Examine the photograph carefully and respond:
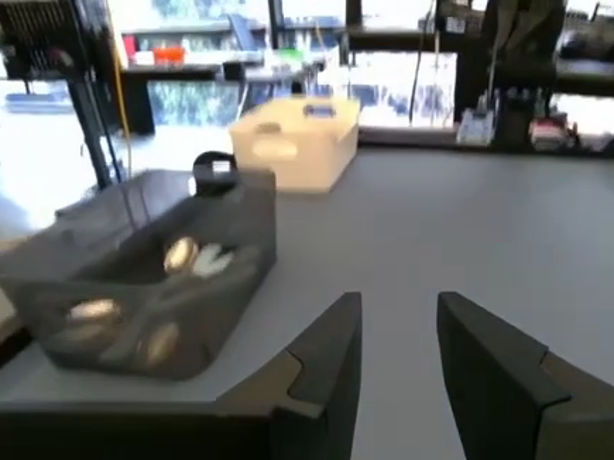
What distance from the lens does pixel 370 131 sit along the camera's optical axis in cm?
75.0

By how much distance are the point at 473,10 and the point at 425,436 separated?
1.345 feet

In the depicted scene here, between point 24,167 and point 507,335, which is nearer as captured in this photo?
point 507,335

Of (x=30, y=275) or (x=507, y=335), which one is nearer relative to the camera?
(x=507, y=335)

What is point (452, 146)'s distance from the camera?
2.211ft

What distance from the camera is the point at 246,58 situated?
2210mm

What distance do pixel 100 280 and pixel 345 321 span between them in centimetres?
36.7

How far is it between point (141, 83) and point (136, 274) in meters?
2.071

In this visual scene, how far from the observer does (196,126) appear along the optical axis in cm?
350.9

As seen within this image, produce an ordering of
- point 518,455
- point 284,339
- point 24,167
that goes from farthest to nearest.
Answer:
point 24,167
point 284,339
point 518,455

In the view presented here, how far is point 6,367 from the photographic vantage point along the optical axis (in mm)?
342

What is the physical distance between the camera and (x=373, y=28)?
3.782 feet

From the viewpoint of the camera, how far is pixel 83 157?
3.605 metres

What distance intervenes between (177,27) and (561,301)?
3243mm

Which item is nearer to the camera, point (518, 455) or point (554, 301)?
point (518, 455)

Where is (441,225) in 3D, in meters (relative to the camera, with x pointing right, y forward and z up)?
(0.144, 0.477, 0.005)

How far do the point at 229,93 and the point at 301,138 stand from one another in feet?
9.394

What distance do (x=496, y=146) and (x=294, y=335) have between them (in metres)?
0.476

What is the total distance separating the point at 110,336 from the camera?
299 mm

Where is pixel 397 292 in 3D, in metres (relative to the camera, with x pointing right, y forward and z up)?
(0.076, 0.377, -0.052)

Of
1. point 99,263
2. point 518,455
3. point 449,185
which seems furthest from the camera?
point 449,185

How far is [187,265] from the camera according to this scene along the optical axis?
0.427 m

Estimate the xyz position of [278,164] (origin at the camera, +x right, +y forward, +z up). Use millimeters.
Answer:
(-33, 572, 81)
